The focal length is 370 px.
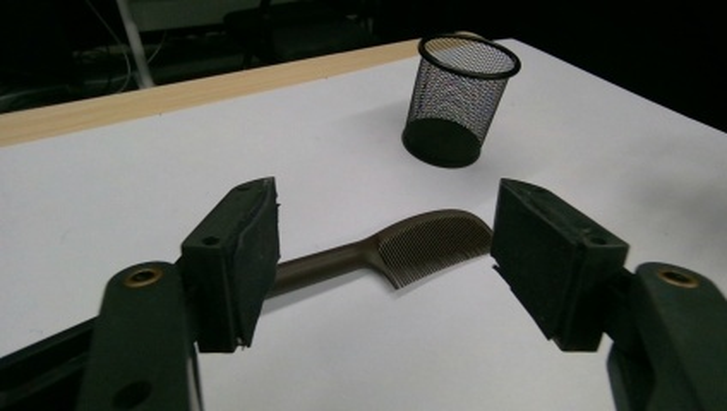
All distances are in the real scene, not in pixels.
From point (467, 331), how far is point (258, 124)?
28.0cm

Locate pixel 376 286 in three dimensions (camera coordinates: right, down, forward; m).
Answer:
(0.009, 0.056, 0.260)

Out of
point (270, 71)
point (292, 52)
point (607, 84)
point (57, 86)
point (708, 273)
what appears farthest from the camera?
point (57, 86)

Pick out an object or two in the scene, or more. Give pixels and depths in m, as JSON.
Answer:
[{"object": "comb", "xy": [403, 249], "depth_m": 0.275}, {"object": "white bench", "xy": [129, 163], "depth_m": 0.319}]

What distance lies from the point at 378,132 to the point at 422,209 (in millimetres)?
117

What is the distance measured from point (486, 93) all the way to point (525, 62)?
1.095 feet

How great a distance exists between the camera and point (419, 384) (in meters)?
0.21

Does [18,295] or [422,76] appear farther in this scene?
[422,76]

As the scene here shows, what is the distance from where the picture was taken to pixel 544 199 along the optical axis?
0.09m

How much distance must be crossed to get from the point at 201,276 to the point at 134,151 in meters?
0.32

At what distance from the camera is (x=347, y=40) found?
111.9cm

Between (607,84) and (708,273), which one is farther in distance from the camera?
(607,84)

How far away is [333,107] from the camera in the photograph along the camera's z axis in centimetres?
42.4

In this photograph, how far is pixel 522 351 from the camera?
9.31 inches

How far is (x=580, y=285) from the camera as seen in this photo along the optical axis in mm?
74

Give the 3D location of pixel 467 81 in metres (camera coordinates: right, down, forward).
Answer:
(0.083, -0.101, 0.300)

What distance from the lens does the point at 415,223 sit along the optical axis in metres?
0.29

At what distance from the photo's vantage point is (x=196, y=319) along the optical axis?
0.07m
